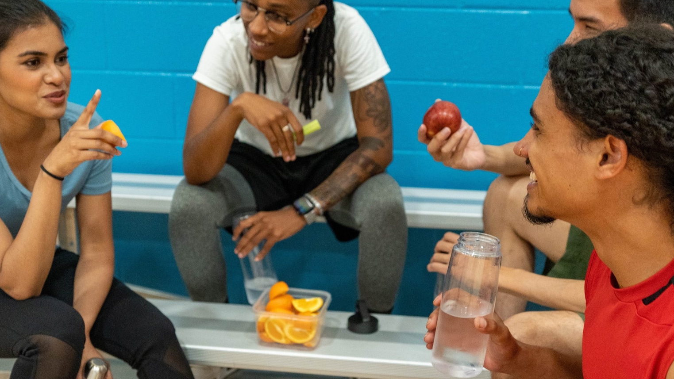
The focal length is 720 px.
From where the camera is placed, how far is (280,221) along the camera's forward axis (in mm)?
1920

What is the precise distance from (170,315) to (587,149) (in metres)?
1.25

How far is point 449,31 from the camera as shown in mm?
2304

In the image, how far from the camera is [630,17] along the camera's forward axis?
1507 millimetres

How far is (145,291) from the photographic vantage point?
252 centimetres

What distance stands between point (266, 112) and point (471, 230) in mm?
771

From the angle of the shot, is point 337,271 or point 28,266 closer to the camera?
point 28,266

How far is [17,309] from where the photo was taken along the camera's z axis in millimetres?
1518

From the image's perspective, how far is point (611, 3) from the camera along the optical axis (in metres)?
1.51

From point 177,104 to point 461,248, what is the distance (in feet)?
5.01

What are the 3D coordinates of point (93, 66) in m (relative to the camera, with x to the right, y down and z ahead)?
(-0.83, -0.42, 2.46)

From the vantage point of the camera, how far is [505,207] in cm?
175

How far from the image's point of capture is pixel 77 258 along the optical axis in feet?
5.95

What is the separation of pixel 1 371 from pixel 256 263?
0.84 metres

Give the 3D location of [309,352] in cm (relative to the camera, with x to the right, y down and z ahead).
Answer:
(-7, 39, 170)

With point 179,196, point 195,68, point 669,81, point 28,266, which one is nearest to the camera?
point 669,81

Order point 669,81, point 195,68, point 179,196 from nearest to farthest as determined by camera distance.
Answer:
point 669,81
point 179,196
point 195,68

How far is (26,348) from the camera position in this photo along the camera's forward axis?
1.47 meters

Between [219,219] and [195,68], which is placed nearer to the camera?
[219,219]

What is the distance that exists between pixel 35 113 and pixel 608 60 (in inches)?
47.2

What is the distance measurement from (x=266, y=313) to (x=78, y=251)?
675 millimetres

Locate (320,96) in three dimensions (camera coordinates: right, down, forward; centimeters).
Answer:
(-5, -27, 212)

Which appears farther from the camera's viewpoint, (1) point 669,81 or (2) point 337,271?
(2) point 337,271
